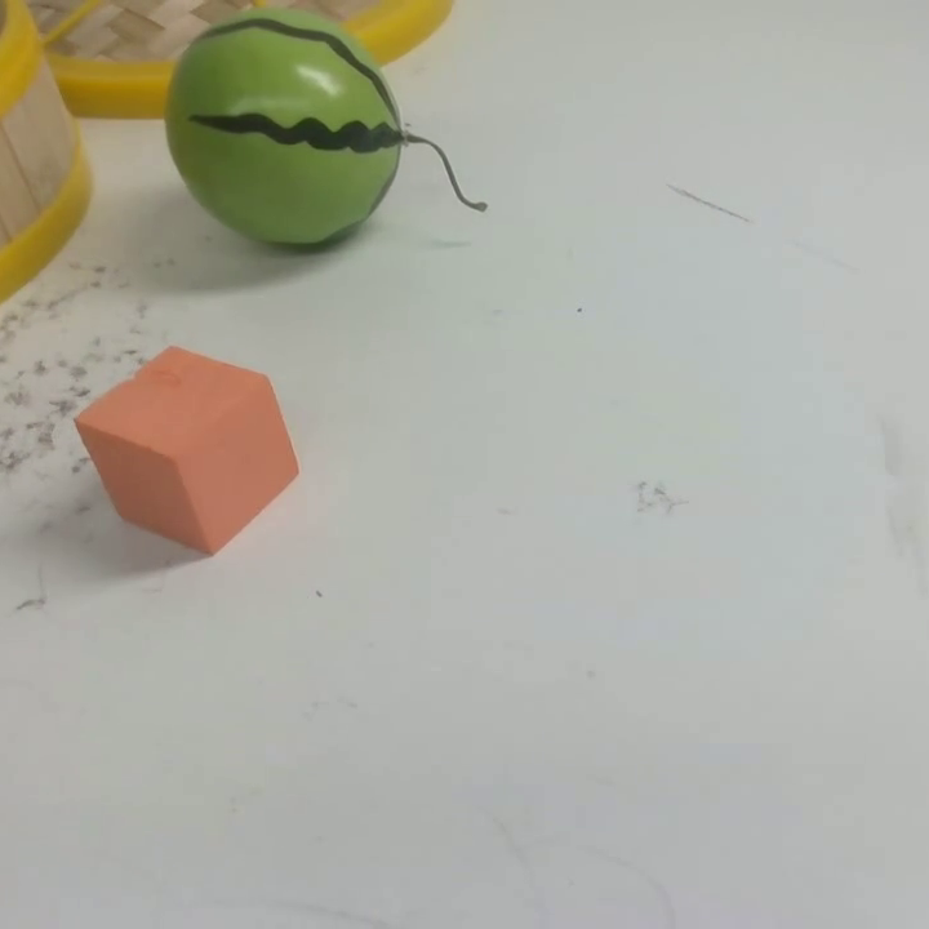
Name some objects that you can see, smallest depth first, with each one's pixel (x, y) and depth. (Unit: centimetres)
- orange cube: [190, 449]; 29.0 cm
- green toy watermelon: [279, 123]; 36.3 cm

